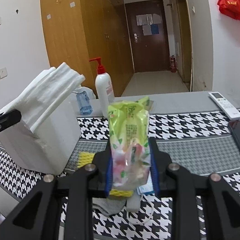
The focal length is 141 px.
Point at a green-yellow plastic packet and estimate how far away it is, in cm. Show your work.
Location: (129, 138)
Edges: (110, 146), (148, 145)
Size in the image = √((148 - 110)² + (146 - 145)²) = 38 px
Real size ≈ 2.8 cm
Depth = focal length · real size / size in the image = 141 · 2.8 / 38 = 10.4 cm
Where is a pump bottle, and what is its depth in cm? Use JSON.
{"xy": [104, 88], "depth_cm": 42.4}
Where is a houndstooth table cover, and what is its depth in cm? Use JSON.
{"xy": [188, 124], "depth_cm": 37.0}
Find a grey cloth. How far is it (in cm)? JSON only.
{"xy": [108, 206], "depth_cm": 18.5}
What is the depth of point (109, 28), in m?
2.023
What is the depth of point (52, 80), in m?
0.178
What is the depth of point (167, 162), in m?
0.083
